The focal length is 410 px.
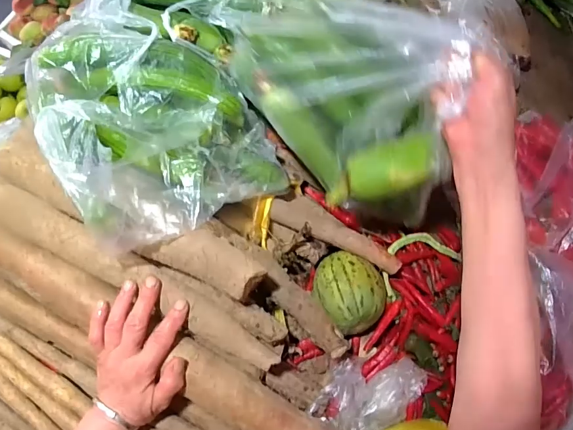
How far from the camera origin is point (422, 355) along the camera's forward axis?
468 mm

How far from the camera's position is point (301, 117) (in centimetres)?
42.0

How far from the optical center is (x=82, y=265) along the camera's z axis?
1.250ft

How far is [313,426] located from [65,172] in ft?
1.13

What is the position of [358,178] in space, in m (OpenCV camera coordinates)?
(0.071, -0.036, 0.389)

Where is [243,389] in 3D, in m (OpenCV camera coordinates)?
(-0.037, 0.171, 0.373)

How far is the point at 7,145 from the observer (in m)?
0.41

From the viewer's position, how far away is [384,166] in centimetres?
38.0

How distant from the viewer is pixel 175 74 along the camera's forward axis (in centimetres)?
42.2

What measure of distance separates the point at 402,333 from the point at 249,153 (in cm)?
28.5

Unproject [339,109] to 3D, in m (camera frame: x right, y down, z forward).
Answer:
(0.058, -0.107, 0.403)

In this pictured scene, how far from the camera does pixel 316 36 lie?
0.44 meters

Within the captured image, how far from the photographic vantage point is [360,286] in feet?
1.44

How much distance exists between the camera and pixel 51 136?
1.012ft
